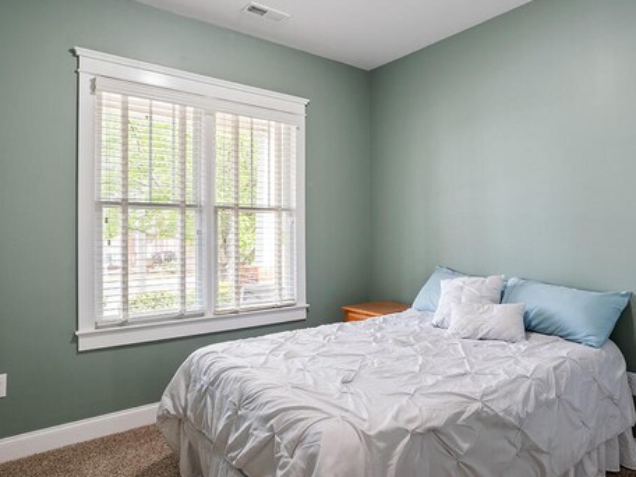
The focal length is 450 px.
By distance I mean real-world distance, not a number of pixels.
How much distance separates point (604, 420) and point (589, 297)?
0.63 meters

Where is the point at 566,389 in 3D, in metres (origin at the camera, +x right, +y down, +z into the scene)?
(1.09, 0.66, 1.92)

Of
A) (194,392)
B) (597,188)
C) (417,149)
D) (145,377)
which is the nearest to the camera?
(194,392)

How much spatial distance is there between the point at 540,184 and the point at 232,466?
2.40 metres

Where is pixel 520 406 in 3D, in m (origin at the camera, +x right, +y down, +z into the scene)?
(0.78, 0.64, 1.70)

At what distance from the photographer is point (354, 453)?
1321mm

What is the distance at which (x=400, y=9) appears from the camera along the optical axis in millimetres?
3044

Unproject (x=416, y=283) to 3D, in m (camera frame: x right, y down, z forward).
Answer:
(0.83, 0.38, 3.78)

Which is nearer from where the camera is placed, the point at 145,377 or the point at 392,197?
the point at 145,377

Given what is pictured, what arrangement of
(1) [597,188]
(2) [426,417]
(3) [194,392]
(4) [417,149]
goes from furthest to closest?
1. (4) [417,149]
2. (1) [597,188]
3. (3) [194,392]
4. (2) [426,417]

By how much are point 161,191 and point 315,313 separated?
5.24ft

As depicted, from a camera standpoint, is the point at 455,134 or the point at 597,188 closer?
the point at 597,188

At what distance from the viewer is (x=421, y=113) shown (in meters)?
3.70

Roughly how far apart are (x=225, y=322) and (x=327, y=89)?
212 centimetres

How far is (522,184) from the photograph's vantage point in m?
2.95

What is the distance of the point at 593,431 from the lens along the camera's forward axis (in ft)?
6.60

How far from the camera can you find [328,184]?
12.9 feet

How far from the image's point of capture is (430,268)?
3639 millimetres

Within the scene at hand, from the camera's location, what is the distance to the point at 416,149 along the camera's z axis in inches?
148

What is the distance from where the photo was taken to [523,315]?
2.54 metres

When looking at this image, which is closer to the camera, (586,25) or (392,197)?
(586,25)

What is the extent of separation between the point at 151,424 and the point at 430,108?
3081 mm

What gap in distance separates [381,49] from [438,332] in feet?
7.86
